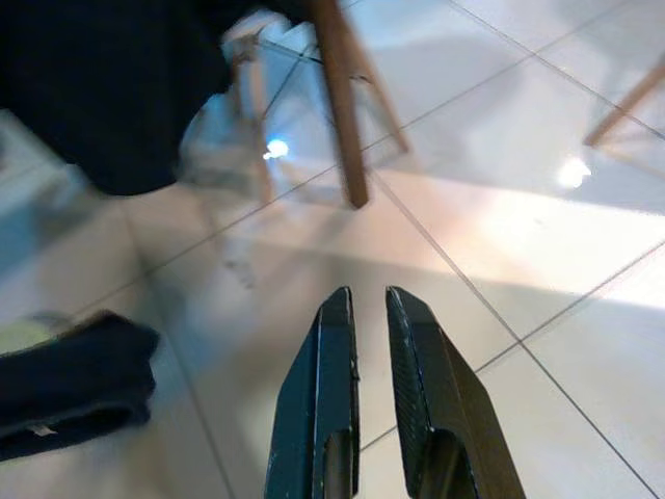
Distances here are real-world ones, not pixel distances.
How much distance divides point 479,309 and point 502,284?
6.8 centimetres

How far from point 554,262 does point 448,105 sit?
496 mm

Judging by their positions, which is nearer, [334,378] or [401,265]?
[334,378]

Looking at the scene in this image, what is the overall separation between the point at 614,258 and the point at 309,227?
60.5cm

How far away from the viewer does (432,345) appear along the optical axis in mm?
83

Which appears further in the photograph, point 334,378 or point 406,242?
point 406,242

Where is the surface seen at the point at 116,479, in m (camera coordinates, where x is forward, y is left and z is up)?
(0.793, 0.408, -0.445)

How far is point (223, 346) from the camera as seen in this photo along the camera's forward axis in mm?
851

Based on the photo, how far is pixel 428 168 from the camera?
978 mm

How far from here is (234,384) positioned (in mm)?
819

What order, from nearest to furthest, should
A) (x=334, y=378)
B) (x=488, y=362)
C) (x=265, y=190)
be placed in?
1. (x=334, y=378)
2. (x=488, y=362)
3. (x=265, y=190)

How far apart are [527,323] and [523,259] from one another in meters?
0.13

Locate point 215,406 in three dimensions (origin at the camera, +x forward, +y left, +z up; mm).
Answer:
(811, 227, -314)

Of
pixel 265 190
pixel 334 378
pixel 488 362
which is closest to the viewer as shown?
pixel 334 378

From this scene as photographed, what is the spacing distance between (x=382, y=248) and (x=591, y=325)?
0.40 m

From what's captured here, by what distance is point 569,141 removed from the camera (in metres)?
0.94

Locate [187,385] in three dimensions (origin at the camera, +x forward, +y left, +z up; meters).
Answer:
(0.835, 0.289, -0.280)

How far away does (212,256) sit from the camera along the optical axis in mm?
960

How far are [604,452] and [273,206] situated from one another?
778mm

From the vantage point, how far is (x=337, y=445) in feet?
0.22

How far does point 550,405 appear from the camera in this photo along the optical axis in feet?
2.28

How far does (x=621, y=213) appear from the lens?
0.82 m

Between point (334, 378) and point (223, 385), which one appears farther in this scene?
point (223, 385)
